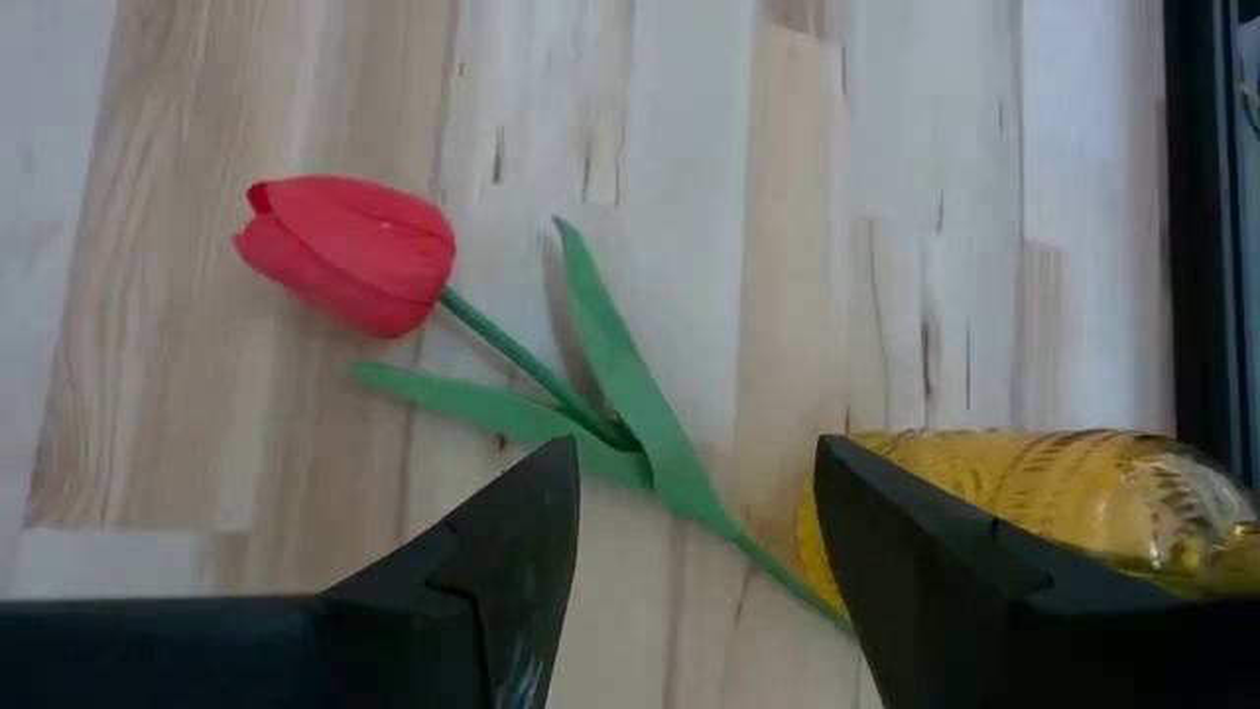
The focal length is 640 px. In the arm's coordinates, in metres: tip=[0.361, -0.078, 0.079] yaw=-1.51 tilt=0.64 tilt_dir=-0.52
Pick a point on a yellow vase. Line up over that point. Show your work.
Yellow vase: pixel (1042, 503)
Where the gripper would land: (570, 463)
Gap right in the image: about 0.087 m
Gap up in the image: about -0.008 m
Image right, in the arm's axes = (cos(yaw), sin(yaw)) = (cos(-1.51), sin(-1.51)) = (0.061, -0.998)
Image up, in the arm's axes = (-sin(yaw), cos(yaw)) = (0.998, 0.061)
Move = gap right * image right + gap up * image up = 0.087 * (0.061, -0.998) + (-0.008) * (0.998, 0.061) = (-0.003, -0.087) m
Goal = tip + move = (0.361, -0.078) + (-0.003, -0.087) = (0.358, -0.165) m
Distance to move = sqrt((-0.003)^2 + (-0.087)^2) = 0.087 m
Lined up before the move (within 0.02 m)? 0.087 >= 0.02, so no
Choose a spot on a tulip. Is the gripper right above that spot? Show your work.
Tulip: pixel (351, 251)
Where the gripper would land: (570, 463)
Gap right in the image: about -0.059 m
Gap up in the image: about 0.046 m
Image right, in the arm's axes = (cos(yaw), sin(yaw)) = (cos(-1.51), sin(-1.51)) = (0.061, -0.998)
Image up, in the arm's axes = (-sin(yaw), cos(yaw)) = (0.998, 0.061)
Move = gap right * image right + gap up * image up = -0.059 * (0.061, -0.998) + 0.046 * (0.998, 0.061) = (0.042, 0.062) m
Goal = tip + move = (0.361, -0.078) + (0.042, 0.062) = (0.403, -0.016) m
Distance to move = sqrt(0.042^2 + 0.062^2) = 0.075 m
Lined up (within 0.02 m)? 0.075 >= 0.02, so no
